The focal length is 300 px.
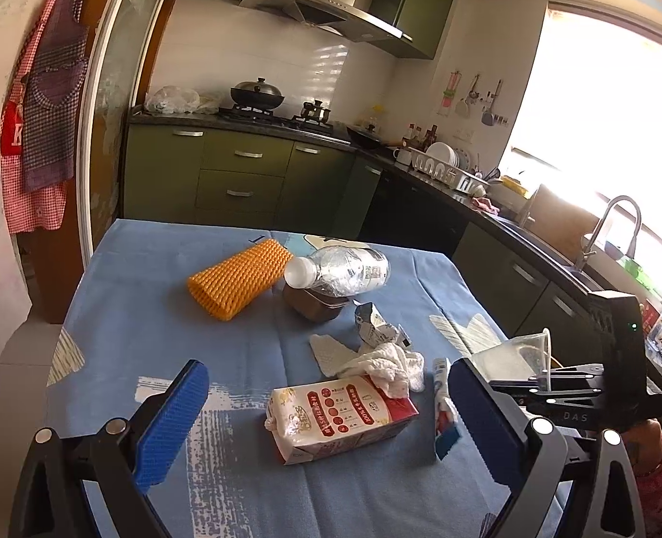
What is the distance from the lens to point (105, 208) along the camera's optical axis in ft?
3.114

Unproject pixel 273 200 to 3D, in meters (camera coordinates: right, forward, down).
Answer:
(-0.325, 1.630, -0.392)

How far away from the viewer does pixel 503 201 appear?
1.390m

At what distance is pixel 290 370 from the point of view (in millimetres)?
270

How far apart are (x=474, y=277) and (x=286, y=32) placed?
6.157ft

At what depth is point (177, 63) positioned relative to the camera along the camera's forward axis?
132.0 centimetres

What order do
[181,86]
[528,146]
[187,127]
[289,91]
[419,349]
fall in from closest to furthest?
[419,349], [187,127], [528,146], [181,86], [289,91]

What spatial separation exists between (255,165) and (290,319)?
1.336m

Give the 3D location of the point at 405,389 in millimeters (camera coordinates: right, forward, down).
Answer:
(65, 234, 103)

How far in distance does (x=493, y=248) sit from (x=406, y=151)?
94.0 cm

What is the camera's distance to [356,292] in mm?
365

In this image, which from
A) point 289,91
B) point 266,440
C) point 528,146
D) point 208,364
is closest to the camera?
point 266,440

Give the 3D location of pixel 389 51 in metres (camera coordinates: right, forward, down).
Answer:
(0.459, 1.813, -1.699)

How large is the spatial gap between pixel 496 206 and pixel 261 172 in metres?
1.271

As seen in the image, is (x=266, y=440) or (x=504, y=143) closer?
(x=266, y=440)

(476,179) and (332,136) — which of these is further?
(332,136)

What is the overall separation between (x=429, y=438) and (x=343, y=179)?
1672 millimetres

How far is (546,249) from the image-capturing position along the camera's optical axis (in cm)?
106.4

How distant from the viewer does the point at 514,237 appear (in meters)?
0.894

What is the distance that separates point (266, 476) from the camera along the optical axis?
0.567 ft

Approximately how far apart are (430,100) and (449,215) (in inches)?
45.19

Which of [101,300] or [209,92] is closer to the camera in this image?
[101,300]

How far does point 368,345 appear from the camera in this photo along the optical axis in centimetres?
31.3
